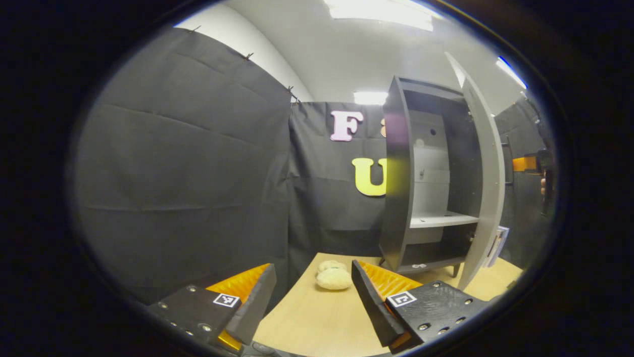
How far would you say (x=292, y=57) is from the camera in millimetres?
1551

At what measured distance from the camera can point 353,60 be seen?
5.178 ft

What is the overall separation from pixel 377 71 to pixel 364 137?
5.390 ft

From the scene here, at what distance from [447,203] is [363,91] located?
259.1 centimetres

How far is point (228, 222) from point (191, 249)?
8.65 inches

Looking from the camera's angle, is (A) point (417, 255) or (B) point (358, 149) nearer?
(A) point (417, 255)

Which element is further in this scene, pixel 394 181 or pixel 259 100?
pixel 259 100

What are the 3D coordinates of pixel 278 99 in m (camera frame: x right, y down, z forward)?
(-0.265, -0.615, 0.970)

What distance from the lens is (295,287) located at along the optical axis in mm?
441

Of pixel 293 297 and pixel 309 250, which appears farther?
pixel 309 250

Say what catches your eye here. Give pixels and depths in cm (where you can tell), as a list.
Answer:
- wooden tabletop (314, 324)
- pale plush toy (334, 276): 43.7 cm
- dark cabinet (398, 173): 52.4 cm
- white shelf (441, 219): 43.0 cm

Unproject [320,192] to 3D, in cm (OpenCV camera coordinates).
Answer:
(2.1, 9.8, 96.3)

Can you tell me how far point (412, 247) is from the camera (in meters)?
0.57

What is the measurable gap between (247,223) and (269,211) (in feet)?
0.53

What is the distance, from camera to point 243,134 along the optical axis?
2.271ft

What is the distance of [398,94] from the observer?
44.8cm

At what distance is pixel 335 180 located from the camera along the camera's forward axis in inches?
38.60

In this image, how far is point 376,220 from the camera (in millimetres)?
897
